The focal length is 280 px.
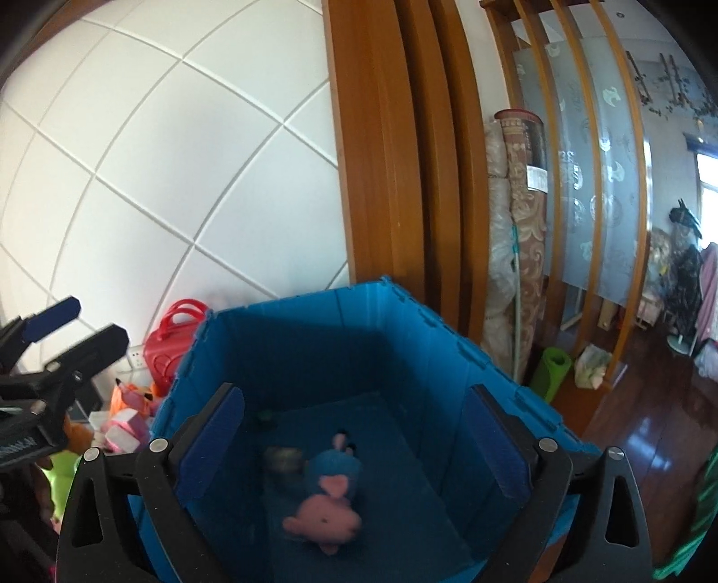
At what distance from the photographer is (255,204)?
69.1 centimetres

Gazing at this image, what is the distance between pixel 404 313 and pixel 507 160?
0.799 metres

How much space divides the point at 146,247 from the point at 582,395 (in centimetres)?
171.1

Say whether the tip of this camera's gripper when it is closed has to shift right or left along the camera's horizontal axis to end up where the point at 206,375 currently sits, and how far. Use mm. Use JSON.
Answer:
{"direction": "left", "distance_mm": 238}

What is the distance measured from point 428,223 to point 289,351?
1.693ft

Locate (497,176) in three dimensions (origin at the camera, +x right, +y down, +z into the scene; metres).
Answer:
(0.518, -0.466, 0.819)

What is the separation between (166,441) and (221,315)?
20.62 inches

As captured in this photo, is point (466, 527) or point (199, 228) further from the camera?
point (199, 228)

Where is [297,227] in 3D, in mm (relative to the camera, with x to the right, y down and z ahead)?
(-160, -225, 757)

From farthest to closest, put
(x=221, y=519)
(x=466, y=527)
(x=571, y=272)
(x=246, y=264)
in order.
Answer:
(x=571, y=272) > (x=246, y=264) > (x=466, y=527) > (x=221, y=519)

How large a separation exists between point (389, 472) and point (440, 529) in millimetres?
162

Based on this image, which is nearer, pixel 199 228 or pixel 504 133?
pixel 199 228

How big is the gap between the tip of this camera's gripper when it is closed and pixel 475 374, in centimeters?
23.0

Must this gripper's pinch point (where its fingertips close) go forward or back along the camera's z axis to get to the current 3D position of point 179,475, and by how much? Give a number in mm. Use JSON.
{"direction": "back", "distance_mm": 73}

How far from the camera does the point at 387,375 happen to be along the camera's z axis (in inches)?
24.28

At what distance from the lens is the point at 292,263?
2.585 ft

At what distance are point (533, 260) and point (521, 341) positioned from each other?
344 millimetres

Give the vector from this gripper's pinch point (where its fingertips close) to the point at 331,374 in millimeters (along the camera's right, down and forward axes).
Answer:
(-53, 127, 512)

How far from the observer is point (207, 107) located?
0.534 meters

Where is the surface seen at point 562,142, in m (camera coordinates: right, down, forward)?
(0.880, -0.688, 0.761)

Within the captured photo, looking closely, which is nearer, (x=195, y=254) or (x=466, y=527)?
(x=466, y=527)

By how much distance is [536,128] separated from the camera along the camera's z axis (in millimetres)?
724

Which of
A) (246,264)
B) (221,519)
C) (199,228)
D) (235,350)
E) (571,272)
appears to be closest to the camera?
(221,519)

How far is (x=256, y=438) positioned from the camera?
54.1cm

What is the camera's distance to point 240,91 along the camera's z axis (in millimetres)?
550

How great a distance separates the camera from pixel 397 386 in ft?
1.839

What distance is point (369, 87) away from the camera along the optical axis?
572 mm
